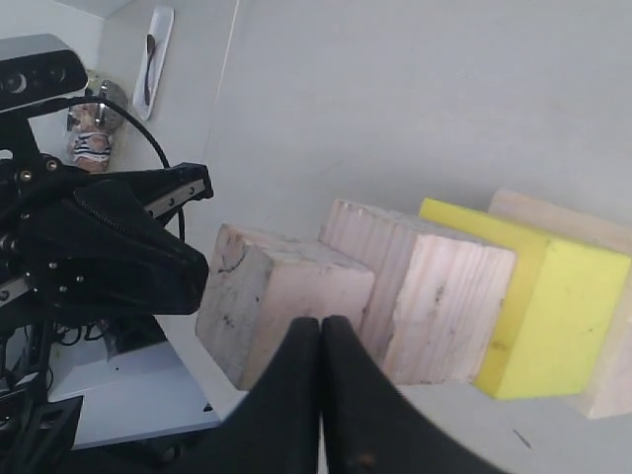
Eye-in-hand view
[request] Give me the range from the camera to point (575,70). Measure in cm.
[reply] Roughly 31.1 centimetres.
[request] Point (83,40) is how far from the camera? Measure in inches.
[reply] Roughly 67.8 inches from the viewpoint.
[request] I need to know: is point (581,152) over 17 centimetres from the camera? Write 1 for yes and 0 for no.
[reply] 1
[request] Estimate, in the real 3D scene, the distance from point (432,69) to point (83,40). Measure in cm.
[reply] Close to 166.6 centimetres.
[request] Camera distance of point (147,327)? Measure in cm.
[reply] Depth: 140.5 centimetres.
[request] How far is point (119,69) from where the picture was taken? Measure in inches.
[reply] I'd estimate 55.9 inches.
